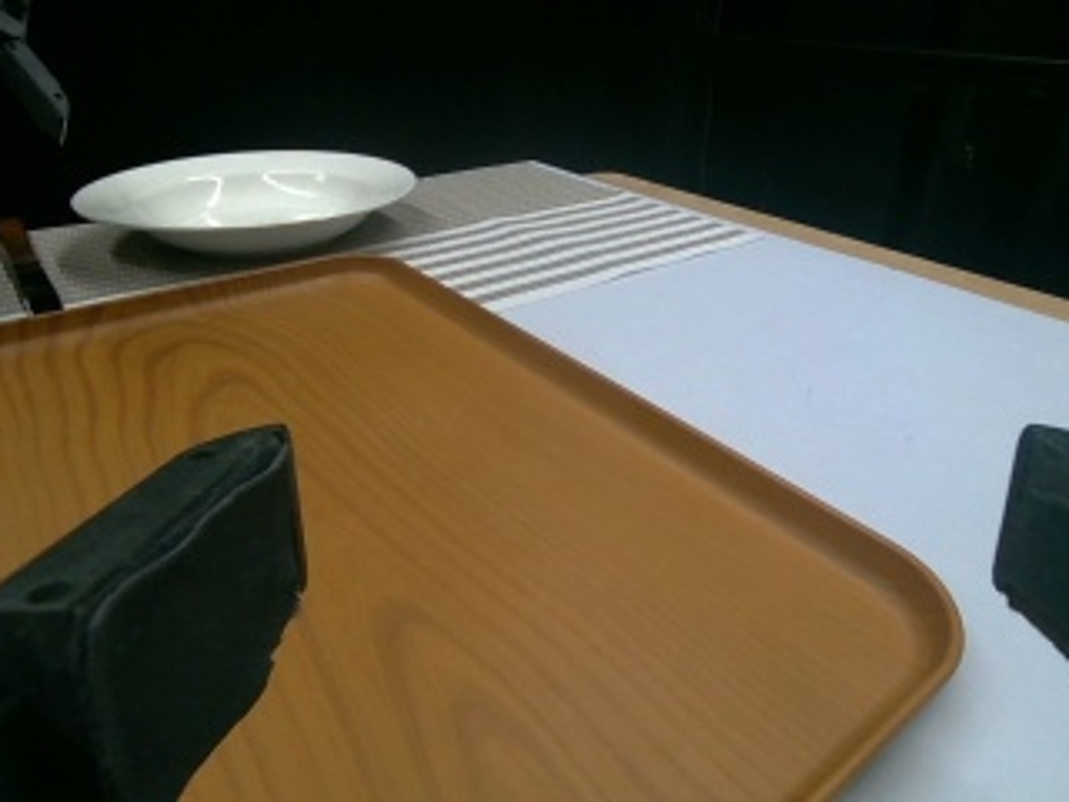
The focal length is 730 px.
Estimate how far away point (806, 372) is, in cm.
33.9
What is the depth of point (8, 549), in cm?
22.0
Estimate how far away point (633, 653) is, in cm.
19.4
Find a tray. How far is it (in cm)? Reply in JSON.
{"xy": [382, 452], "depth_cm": 26.8}
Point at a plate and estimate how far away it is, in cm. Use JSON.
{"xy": [238, 192], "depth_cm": 53.8}
